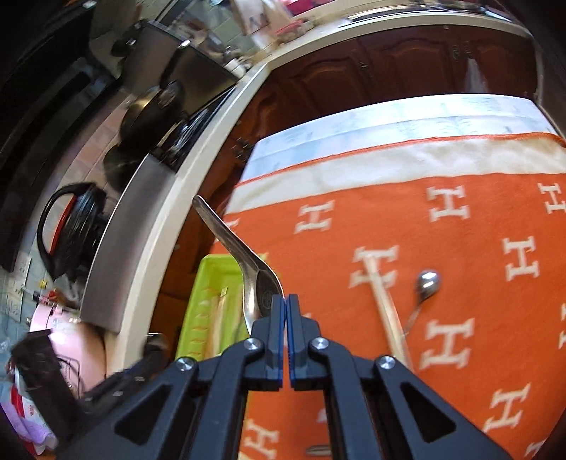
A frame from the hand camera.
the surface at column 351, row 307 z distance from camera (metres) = 0.207
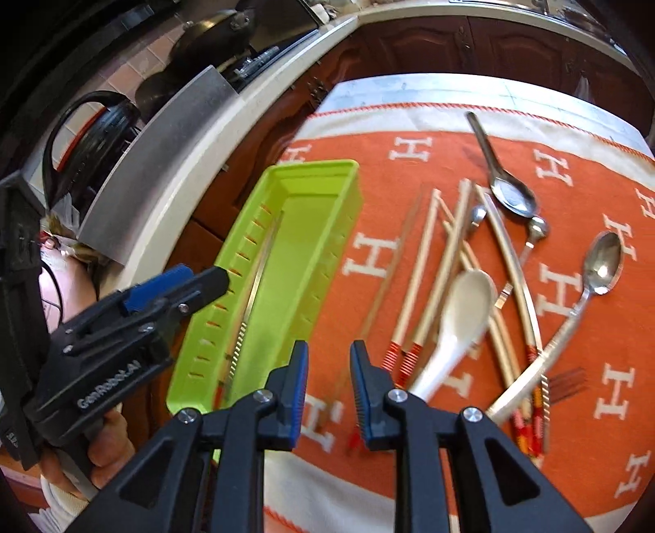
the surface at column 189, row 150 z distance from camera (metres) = 0.306
